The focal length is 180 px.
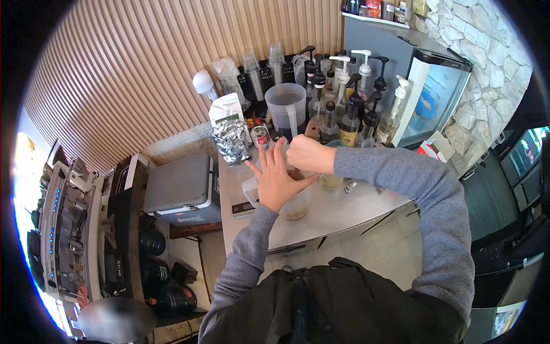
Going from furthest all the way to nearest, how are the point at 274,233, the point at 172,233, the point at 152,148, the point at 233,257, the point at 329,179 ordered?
the point at 172,233, the point at 152,148, the point at 274,233, the point at 329,179, the point at 233,257

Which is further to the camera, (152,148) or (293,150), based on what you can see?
(152,148)

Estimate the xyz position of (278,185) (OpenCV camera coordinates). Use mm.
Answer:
(-13, 22, 384)

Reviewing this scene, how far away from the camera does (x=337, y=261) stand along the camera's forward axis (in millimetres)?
450

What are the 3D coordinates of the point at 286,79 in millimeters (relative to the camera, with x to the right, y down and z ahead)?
(11, -471, 772)

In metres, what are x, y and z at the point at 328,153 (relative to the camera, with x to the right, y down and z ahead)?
(0.085, -0.044, 0.333)

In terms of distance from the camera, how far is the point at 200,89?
61.6cm

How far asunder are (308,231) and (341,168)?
0.538 metres

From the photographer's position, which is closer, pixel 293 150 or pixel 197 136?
pixel 293 150

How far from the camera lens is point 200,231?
3.759ft

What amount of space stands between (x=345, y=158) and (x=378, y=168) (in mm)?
65

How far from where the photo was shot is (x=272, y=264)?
1.337 metres

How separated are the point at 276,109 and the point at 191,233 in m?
1.090

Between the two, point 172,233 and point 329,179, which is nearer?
point 329,179

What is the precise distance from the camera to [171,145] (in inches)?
39.06

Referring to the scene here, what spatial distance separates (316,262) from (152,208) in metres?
1.329

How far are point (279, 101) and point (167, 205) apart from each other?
30.81 inches

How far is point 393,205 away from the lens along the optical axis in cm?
65.0

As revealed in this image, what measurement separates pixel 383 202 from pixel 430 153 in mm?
291

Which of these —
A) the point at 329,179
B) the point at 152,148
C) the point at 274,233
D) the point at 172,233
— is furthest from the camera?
the point at 172,233

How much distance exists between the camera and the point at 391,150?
0.870 feet

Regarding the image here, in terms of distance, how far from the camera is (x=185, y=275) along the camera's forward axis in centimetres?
114.7

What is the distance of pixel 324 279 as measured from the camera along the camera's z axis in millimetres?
302
